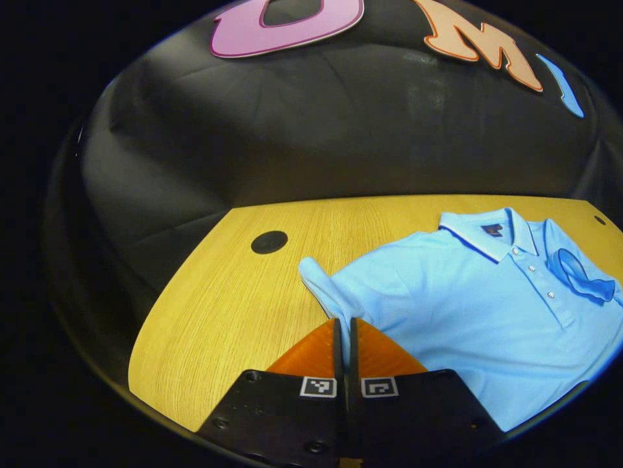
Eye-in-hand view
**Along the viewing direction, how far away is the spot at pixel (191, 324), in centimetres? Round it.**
Somewhere near 18 centimetres.

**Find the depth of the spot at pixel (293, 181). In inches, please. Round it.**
14 inches or so.

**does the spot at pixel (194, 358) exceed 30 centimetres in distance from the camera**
no

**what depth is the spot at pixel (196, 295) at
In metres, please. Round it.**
I'd estimate 0.22 metres.

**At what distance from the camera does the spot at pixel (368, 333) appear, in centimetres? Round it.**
11 centimetres, roughly.

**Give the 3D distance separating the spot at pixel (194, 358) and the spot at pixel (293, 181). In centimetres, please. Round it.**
Somewhere around 33 centimetres.

